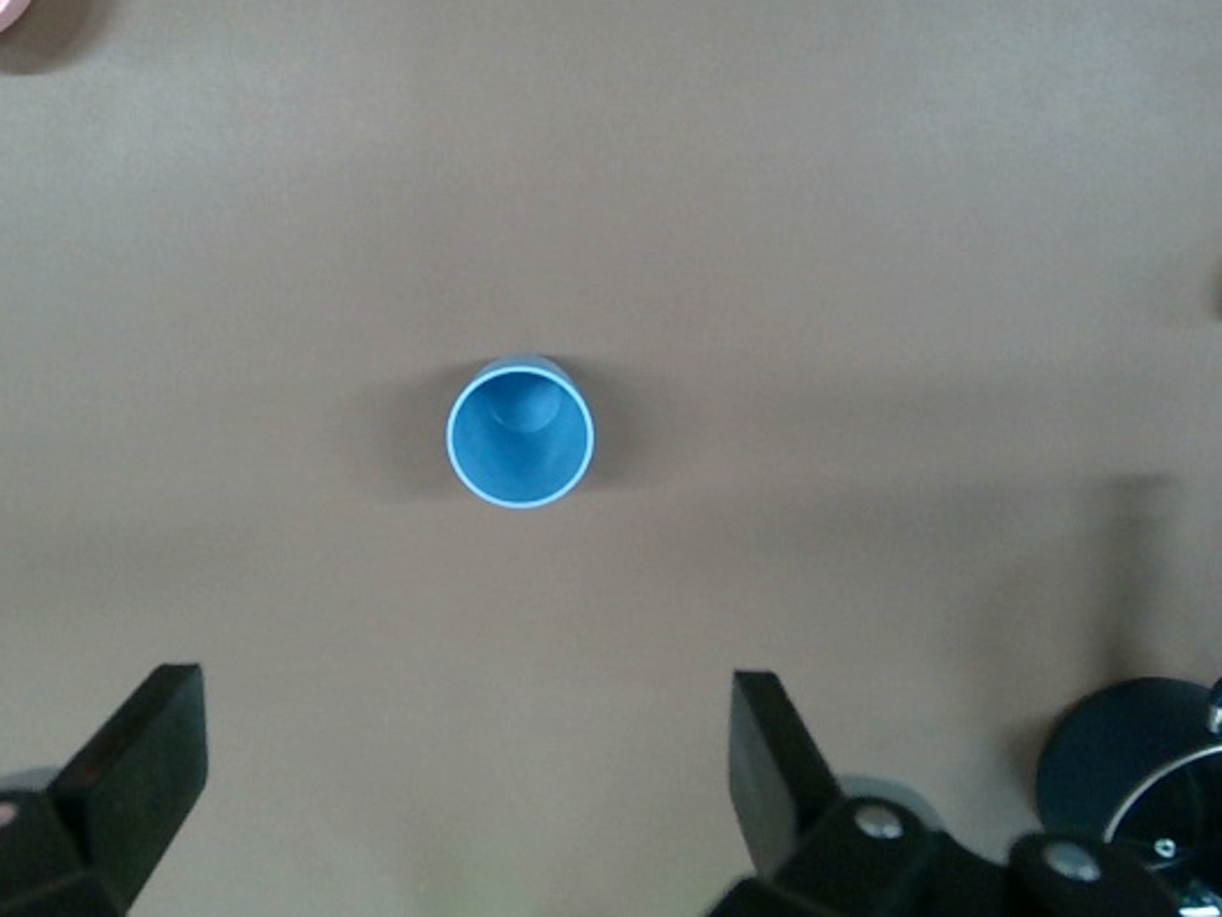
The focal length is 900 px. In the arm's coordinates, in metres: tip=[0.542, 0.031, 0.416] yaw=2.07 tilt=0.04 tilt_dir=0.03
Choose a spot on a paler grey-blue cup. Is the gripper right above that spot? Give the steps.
Paler grey-blue cup: pixel (520, 430)
Spot straight below the gripper: (522, 373)
Gap right in the image ≈ -0.003 m
Gap up in the image ≈ -0.046 m
Image right, in the arm's axes = (cos(yaw), sin(yaw)) = (cos(2.07), sin(2.07)) = (-0.479, 0.878)
Image up, in the arm's axes = (-sin(yaw), cos(yaw)) = (-0.878, -0.479)
Move = gap right × image right + gap up × image up = -0.003 × (-0.479, 0.878) + (-0.046) × (-0.878, -0.479) = (0.042, 0.019) m
Goal = tip + move = (0.542, 0.031) + (0.042, 0.019) = (0.584, 0.050) m
Length of the move = √(0.042² + 0.019²) = 0.046 m
Lined up (within 0.02 m)? 0.046 ≥ 0.02, so no
